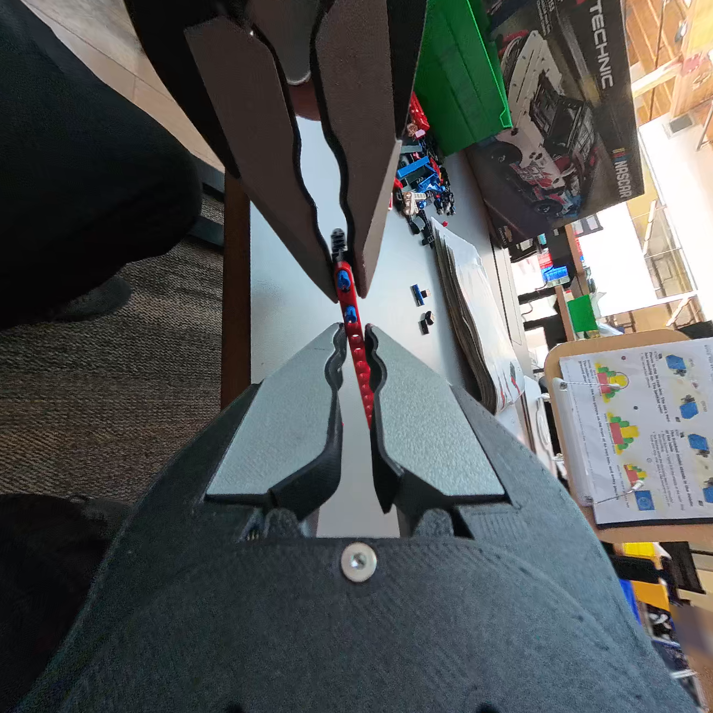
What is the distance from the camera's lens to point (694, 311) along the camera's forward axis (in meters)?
4.83

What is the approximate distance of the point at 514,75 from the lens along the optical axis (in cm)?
53.8

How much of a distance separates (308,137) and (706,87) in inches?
334.23

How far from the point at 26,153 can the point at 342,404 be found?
27.1 cm

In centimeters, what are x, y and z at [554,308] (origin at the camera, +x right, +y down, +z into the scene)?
(122.6, -30.0, 185.4)

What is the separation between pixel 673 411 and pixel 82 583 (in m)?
0.78

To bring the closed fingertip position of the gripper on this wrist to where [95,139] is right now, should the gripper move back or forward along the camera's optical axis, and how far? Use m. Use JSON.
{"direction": "forward", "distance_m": 0.081}

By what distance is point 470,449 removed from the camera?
0.07 metres

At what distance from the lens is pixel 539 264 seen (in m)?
4.60

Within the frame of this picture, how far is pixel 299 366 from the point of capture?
10.4 centimetres

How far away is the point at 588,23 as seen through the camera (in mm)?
470

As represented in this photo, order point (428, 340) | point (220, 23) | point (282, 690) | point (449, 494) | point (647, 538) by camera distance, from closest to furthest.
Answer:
1. point (282, 690)
2. point (449, 494)
3. point (220, 23)
4. point (428, 340)
5. point (647, 538)

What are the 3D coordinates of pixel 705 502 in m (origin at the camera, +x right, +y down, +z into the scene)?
(0.554, 0.233, 0.475)

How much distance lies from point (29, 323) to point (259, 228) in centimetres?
68.6

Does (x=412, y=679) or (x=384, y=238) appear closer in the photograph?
(x=412, y=679)

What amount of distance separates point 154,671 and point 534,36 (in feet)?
2.63

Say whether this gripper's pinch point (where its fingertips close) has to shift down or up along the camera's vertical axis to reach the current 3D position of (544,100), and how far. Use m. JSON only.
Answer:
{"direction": "up", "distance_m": 0.453}

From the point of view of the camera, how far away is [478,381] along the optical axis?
0.37 m

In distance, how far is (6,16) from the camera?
192 millimetres

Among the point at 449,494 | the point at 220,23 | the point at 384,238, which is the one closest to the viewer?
the point at 449,494

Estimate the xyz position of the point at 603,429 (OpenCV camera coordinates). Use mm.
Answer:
(422, 126, 512)

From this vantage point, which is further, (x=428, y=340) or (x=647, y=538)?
(x=647, y=538)

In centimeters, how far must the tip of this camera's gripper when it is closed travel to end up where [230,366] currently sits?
7.5

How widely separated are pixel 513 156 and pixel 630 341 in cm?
42.7

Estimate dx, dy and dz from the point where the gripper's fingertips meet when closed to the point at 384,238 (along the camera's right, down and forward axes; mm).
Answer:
(29, -103, 144)

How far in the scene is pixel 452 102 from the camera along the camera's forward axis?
0.43 metres

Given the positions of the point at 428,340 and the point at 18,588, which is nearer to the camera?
the point at 18,588
